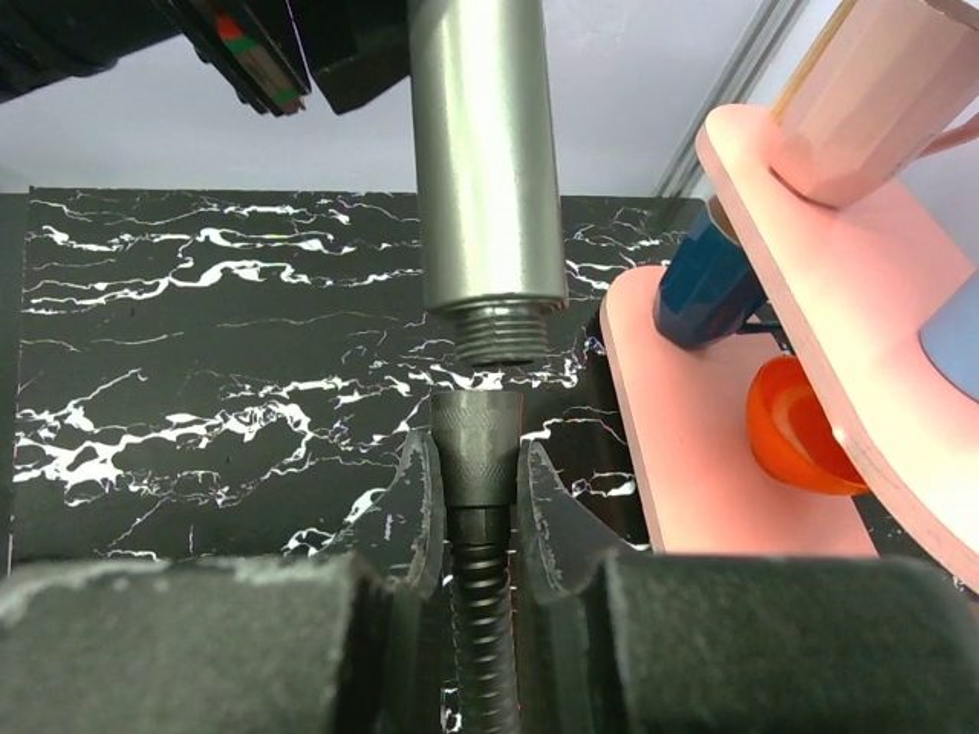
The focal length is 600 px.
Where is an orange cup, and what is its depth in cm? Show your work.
Location: (776, 393)
Opposite edges: (758, 374), (823, 493)
Apparent size = √((823 - 758)² + (493 - 374)²) = 136 px
Physical size ≈ 9.2 cm
Depth = focal length × physical size / apparent size = 600 × 9.2 / 136 = 40.6 cm
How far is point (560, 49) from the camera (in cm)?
56.5
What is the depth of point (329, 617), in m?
0.039
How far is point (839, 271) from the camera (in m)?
0.330
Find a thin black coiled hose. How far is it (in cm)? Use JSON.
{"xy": [481, 577], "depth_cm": 12.8}
